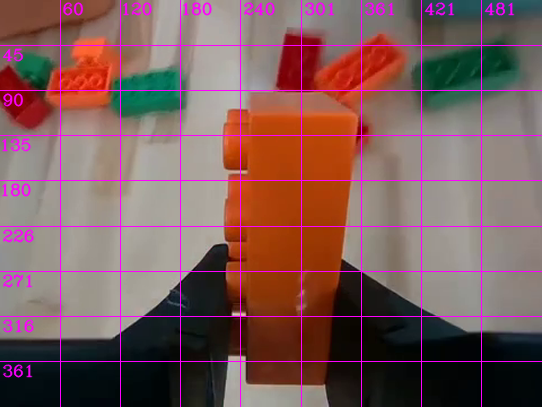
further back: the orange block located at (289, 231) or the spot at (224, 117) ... The spot at (224, 117)
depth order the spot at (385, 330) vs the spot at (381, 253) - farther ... The spot at (381, 253)
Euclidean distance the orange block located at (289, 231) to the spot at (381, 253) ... 8.2 inches
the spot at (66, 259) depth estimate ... 11.7 inches
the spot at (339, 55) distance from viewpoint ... 12.7 inches
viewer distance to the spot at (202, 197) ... 11.8 inches
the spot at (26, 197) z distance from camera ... 12.6 inches
